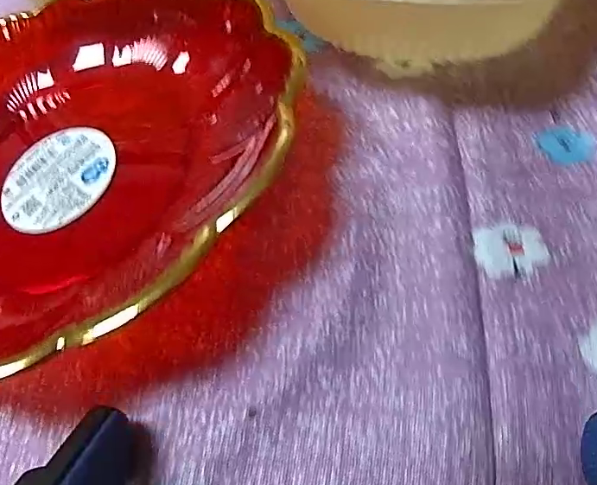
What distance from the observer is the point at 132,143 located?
16.2cm

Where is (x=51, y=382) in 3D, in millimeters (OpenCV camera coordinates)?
(-65, 35, 124)

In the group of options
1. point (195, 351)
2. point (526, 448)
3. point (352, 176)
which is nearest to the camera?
point (526, 448)

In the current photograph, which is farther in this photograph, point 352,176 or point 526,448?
point 352,176

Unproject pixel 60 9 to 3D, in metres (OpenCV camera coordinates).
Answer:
(-0.093, -0.088, 0.175)

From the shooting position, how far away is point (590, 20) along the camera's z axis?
6.59 inches

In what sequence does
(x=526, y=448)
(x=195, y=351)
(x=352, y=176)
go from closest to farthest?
1. (x=526, y=448)
2. (x=195, y=351)
3. (x=352, y=176)

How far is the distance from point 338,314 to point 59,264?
8.0cm

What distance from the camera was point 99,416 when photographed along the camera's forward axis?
103 millimetres

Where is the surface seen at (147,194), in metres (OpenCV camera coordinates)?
(-0.044, -0.014, 0.149)

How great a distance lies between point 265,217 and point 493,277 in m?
0.064

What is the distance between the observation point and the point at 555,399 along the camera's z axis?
4.30 inches

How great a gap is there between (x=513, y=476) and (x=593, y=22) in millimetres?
164

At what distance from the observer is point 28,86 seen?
0.587 ft

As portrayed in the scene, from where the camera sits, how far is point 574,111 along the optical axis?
15.9cm

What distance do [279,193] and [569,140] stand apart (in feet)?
0.308

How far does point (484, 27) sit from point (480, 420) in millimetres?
111

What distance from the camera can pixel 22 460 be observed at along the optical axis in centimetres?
11.2

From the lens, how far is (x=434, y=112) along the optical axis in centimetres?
16.5

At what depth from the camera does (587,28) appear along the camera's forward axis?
167 millimetres

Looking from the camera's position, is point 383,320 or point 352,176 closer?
point 383,320

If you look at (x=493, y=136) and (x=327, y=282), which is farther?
(x=493, y=136)

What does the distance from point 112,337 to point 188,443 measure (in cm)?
3.5
